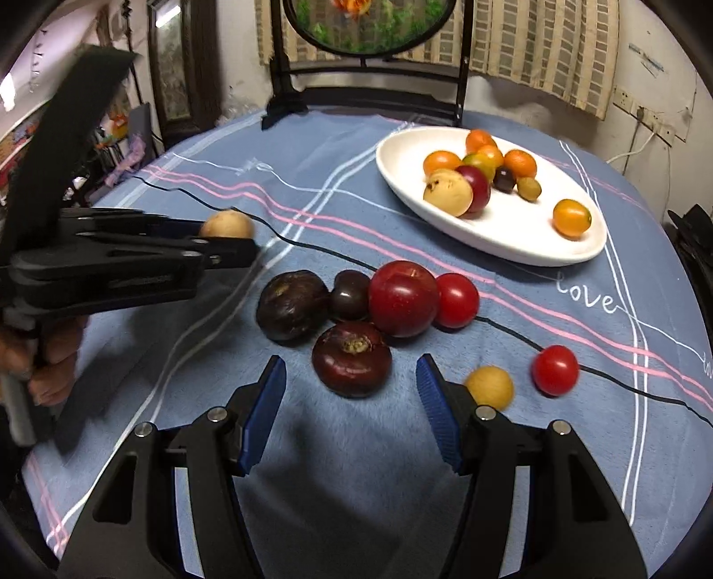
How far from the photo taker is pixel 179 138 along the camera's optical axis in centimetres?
127.0

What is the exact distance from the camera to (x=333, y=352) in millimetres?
130

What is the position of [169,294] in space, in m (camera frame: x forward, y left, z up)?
(0.092, 0.074, -0.001)

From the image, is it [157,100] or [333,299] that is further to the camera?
[157,100]

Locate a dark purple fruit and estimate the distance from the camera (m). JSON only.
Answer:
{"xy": [352, 365], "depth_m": 0.125}

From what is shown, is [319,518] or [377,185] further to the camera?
[377,185]

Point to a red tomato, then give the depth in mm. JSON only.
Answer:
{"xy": [457, 299], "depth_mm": 143}

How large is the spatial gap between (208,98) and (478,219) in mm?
1572

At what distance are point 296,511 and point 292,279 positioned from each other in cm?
12.2

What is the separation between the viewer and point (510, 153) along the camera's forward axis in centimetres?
25.6

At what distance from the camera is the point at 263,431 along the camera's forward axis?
0.264 feet

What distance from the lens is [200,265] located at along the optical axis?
0.100 metres

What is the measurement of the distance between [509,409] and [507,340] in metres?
0.044

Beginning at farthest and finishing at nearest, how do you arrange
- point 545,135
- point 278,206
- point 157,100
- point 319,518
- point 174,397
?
1. point 157,100
2. point 545,135
3. point 278,206
4. point 174,397
5. point 319,518

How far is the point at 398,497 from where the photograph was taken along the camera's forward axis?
0.099 m

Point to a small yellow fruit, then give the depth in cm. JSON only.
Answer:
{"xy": [489, 386], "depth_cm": 11.4}

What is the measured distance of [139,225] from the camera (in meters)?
0.134

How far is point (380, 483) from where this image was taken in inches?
4.11

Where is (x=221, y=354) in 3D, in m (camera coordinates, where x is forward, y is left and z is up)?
(0.150, 0.080, -0.039)

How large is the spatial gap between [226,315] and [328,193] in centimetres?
15.0

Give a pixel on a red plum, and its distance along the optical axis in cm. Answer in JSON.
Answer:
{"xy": [403, 299], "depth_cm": 12.7}

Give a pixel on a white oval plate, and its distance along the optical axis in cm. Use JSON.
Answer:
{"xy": [513, 232], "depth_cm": 21.0}
